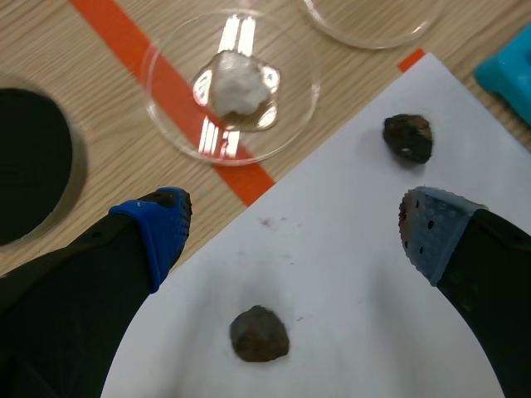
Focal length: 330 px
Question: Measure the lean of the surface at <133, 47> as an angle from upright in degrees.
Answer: 90

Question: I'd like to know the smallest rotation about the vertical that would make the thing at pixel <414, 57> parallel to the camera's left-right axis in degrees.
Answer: 42

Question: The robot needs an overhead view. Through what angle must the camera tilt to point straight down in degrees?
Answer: 10

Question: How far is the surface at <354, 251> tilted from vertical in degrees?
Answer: 90

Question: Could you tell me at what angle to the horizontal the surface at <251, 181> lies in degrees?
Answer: 0

